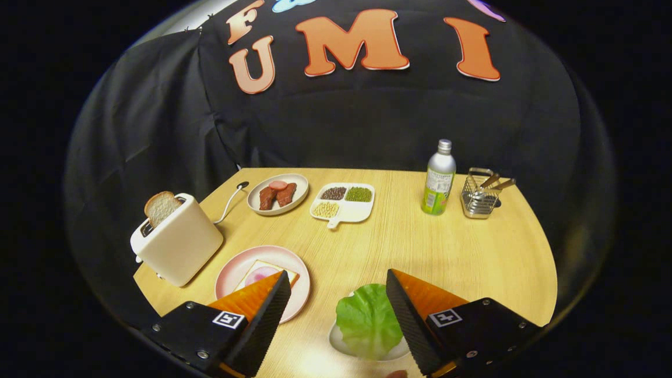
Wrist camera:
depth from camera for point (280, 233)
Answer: About 441 millimeters
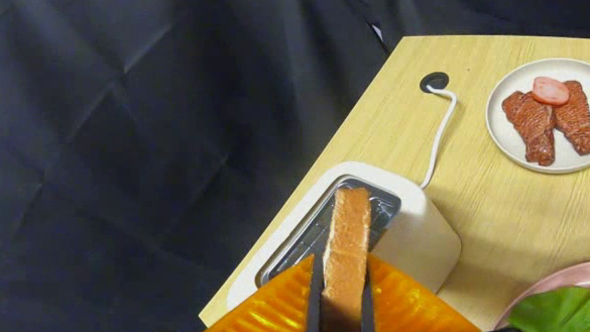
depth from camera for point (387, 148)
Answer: About 513 millimeters
